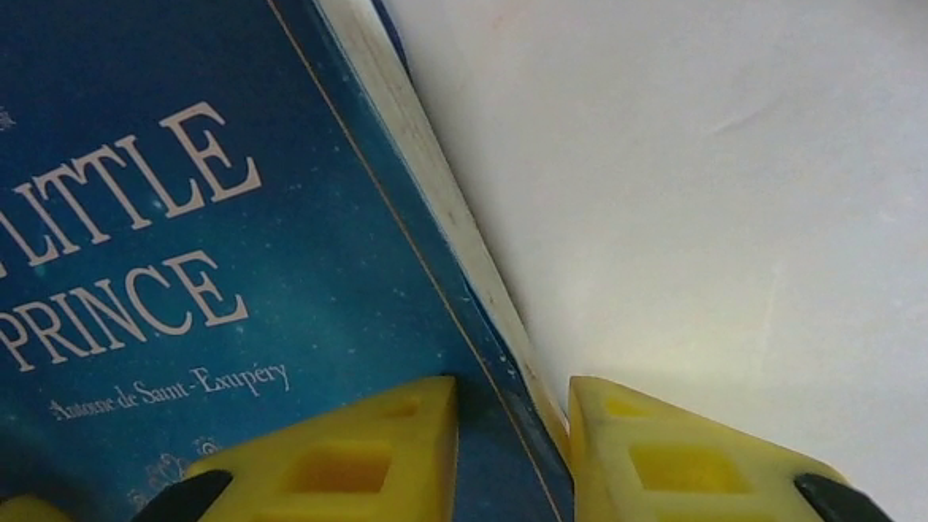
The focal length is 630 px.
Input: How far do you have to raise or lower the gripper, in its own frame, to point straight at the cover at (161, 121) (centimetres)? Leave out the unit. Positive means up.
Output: 4.2
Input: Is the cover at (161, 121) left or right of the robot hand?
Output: left
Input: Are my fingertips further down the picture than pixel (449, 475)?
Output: no
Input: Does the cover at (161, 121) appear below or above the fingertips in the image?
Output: above
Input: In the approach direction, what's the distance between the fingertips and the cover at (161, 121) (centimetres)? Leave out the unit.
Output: 0.9
